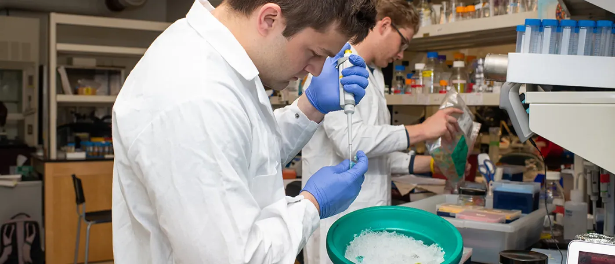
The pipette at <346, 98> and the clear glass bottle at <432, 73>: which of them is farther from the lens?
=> clear glass bottle
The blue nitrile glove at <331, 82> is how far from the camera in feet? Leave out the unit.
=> 6.3
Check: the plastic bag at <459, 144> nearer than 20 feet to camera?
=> yes
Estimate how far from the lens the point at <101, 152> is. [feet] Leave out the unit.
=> 13.2
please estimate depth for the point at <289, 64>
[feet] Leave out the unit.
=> 5.4
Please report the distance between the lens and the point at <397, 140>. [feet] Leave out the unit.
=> 7.8
